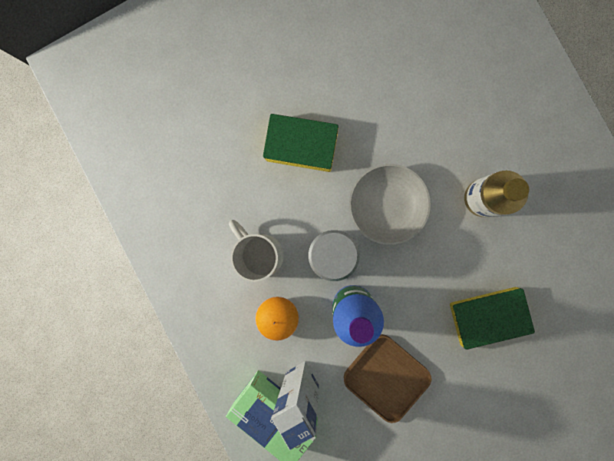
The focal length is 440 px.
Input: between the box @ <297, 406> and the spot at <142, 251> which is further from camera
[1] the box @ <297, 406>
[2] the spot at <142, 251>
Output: 2
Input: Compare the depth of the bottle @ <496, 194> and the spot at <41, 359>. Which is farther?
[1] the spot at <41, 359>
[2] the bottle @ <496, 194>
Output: 1
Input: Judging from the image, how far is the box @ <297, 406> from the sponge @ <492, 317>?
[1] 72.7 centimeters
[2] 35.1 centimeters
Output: 2
